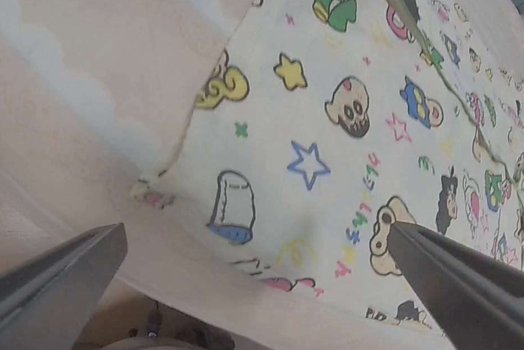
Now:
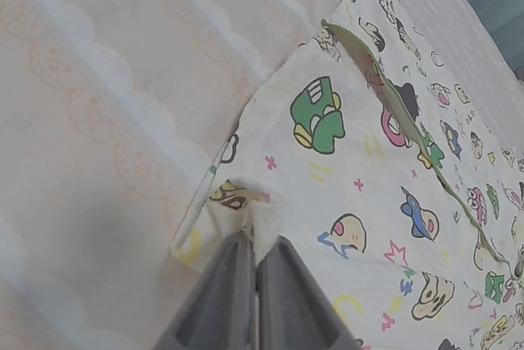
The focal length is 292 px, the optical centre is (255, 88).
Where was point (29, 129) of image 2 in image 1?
[107, 7]
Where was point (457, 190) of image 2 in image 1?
[456, 89]
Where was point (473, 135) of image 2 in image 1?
[471, 51]
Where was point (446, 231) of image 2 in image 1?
[447, 120]
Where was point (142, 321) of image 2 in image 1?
[212, 153]
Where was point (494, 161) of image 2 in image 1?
[492, 77]
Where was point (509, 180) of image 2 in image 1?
[505, 96]
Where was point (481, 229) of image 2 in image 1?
[479, 128]
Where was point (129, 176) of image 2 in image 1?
[191, 42]
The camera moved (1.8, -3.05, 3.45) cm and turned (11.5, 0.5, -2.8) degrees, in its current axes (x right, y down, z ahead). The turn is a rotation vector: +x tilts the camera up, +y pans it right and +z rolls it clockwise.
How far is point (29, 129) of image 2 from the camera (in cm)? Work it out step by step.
In image 1: (107, 7)
Lens distortion: too large to triangulate
Depth: about 9.4 cm
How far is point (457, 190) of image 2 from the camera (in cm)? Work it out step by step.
In image 1: (456, 89)
Lens distortion: too large to triangulate
Depth: about 24.2 cm
